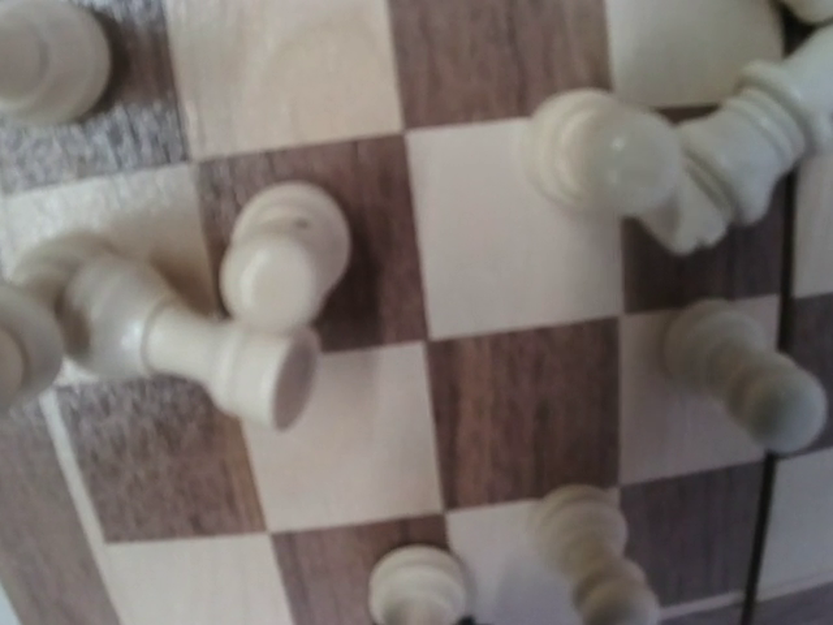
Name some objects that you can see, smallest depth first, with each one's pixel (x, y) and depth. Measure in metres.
- white chess pawn: [289, 248], 0.067 m
- white chess pawn: [587, 150], 0.067 m
- white chess pawn: [31, 343], 0.068 m
- white chess pawn: [55, 63], 0.071 m
- white chess rook: [117, 318], 0.078 m
- white chess rook: [689, 182], 0.080 m
- white chess pawn: [713, 348], 0.090 m
- white chess pawn: [581, 533], 0.099 m
- white chess pawn: [413, 585], 0.102 m

